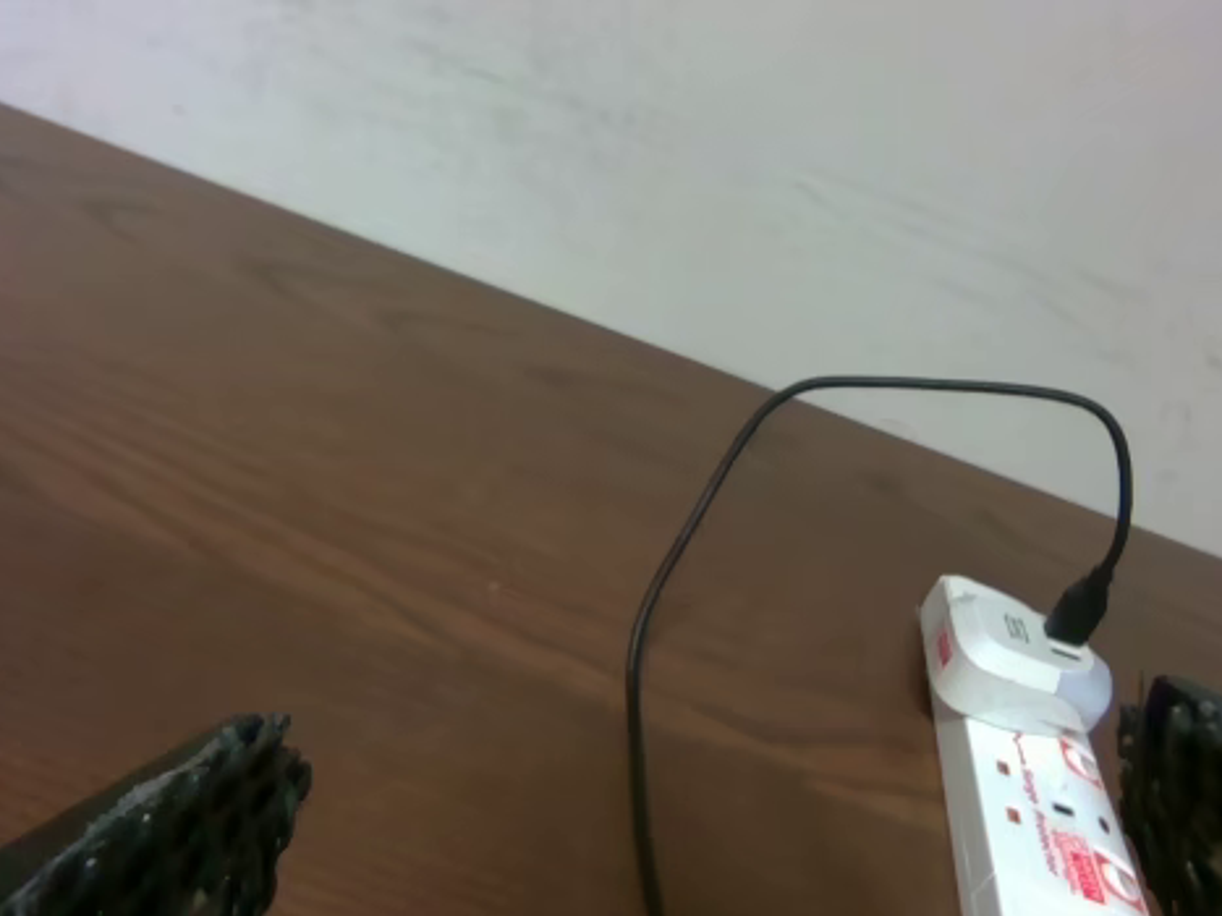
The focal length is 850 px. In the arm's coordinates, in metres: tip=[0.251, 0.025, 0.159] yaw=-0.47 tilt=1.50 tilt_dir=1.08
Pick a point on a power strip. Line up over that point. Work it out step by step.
Power strip: at (1047, 878)
Where the gripper would land: below the image
Gap right in the image: about 0.169 m
Gap up in the image: about 0.116 m
Image right, in the arm's axes = (cos(yaw), sin(yaw)) = (cos(-0.47), sin(-0.47)) = (0.892, -0.453)
Image up, in the arm's axes = (-sin(yaw), cos(yaw)) = (0.453, 0.892)
Move = gap right * image right + gap up * image up = 0.169 * (0.892, -0.453) + 0.116 * (0.453, 0.892) = (0.203, 0.027) m
New position = tip + move = (0.251, 0.025) + (0.203, 0.027) = (0.454, 0.052) m
Distance to move = sqrt(0.203^2 + 0.027^2) = 0.205 m
Already lined up (within 0.02 m)? 0.205 >= 0.02, so no
